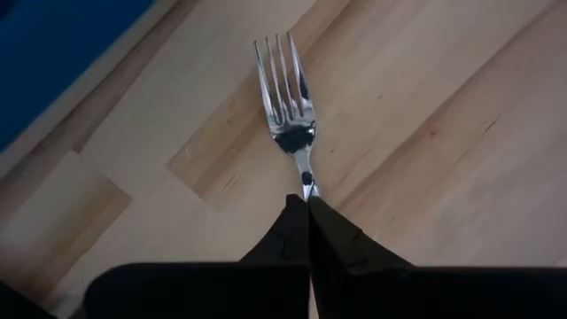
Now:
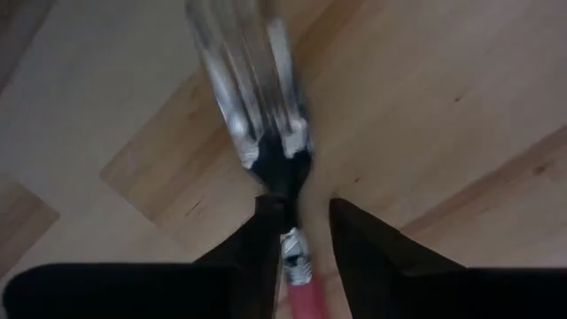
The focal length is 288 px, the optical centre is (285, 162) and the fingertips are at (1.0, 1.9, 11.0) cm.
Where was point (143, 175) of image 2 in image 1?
[196, 163]
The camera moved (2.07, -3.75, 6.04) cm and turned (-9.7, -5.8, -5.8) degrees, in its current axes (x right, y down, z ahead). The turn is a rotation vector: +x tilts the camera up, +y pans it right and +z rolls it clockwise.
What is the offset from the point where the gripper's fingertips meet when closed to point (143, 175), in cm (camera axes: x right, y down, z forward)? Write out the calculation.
Match in image 1: (196, 163)
Lens distortion: small
Corrected for the turn = (196, 163) rotated by (9.7, 5.8, 5.8) degrees = (229, 107)
Shift in x = 229 - 143 = 86 px
Pixels from centre = 229 - 285 = -56 px
Depth = (focal length * move right - pixels from centre * move ahead) / shift = (288 * 2.07 - (-56) * 6.04) / 86 = (596.16 - (-338.24)) / 86 = 934.4 / 86 = 10.9 cm
Right of the camera = (x - centre x) * depth / focal length = (143 - 285) * 10.9 / 288 = -5.4 cm
Down from the camera = (y - centre y) * depth / focal length = (175 - 162) * 10.9 / 288 = 0.5 cm
From the fingertips = (right, down, depth) - fingertips = (-5.4, 0.5, 10.9) - (1.0, 1.9, 11.0) = (-6.4, -1.4, -0.1) cm
Would closing now pinch that exact spot? no
